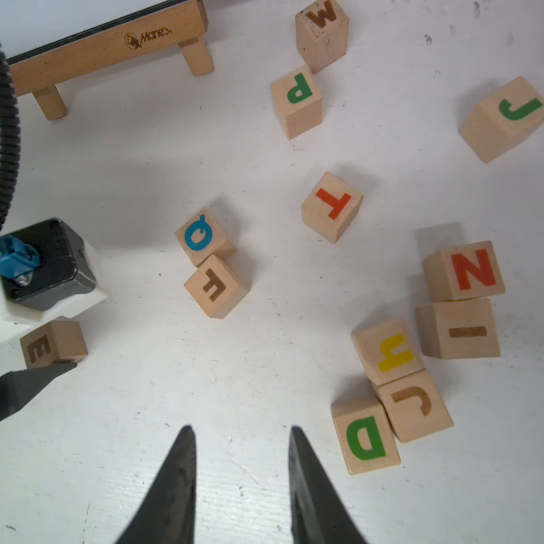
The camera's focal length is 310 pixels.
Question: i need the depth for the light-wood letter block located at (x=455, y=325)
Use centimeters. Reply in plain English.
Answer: The range from the camera to the light-wood letter block located at (x=455, y=325) is 17.1cm.

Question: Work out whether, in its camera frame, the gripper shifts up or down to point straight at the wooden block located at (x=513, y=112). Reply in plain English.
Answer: For the fingers to point right at the wooden block located at (x=513, y=112), the wrist-cam view says move up.

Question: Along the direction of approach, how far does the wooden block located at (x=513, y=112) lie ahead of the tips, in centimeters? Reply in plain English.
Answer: In the pointing direction, the distance still to close between the jaws and the wooden block located at (x=513, y=112) is 14.4cm.

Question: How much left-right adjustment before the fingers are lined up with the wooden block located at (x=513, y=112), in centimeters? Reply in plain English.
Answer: The left/right gap between the gripper fingers and the wooden block located at (x=513, y=112) measures 16.2cm right.

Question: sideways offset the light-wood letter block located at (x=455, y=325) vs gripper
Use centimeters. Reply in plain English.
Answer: For the fingers to line up with the light-wood letter block located at (x=455, y=325), the hand should shift 11.8cm right.

